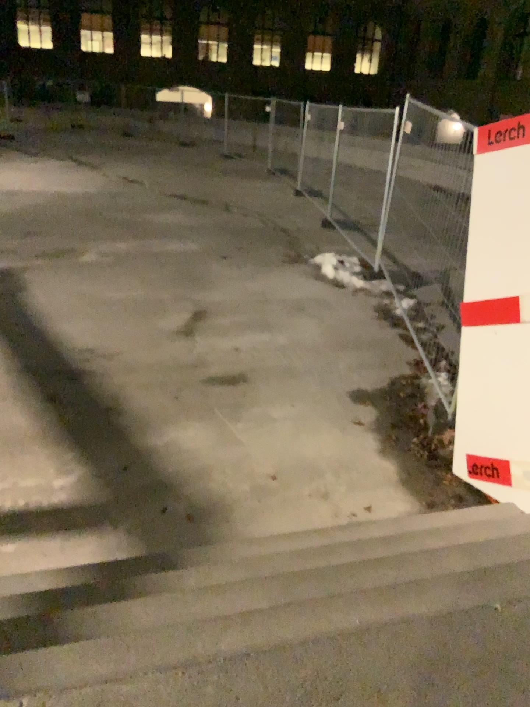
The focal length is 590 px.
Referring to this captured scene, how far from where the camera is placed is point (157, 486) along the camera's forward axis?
3525 millimetres

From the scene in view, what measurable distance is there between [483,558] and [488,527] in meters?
0.50

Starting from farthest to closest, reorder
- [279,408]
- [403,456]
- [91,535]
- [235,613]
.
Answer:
[279,408] > [403,456] > [91,535] > [235,613]

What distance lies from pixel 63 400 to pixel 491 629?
3.33m

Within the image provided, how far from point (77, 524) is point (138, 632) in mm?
1420

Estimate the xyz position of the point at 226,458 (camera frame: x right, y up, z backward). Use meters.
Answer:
(-0.24, -0.73, -3.84)

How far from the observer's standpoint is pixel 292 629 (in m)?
1.82

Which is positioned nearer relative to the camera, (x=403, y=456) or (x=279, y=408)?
(x=403, y=456)

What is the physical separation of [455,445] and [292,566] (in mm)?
1669

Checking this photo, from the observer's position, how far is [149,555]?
2795mm

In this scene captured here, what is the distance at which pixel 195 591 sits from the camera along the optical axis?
228 cm

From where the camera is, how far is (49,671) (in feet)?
5.23

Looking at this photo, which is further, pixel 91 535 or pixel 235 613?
pixel 91 535

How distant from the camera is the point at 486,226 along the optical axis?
3.40m

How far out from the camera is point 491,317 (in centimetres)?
345

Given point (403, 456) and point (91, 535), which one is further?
point (403, 456)

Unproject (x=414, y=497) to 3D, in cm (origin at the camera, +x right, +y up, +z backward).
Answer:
(90, -91, -355)

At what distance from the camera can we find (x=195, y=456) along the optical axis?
3.84 meters

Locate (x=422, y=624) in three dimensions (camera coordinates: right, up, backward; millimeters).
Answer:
(459, -806, -1718)

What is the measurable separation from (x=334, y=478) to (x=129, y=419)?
147cm

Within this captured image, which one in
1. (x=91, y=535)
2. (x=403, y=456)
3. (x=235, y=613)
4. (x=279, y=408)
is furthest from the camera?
(x=279, y=408)

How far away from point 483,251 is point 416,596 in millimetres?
2149

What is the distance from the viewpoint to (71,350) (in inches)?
197
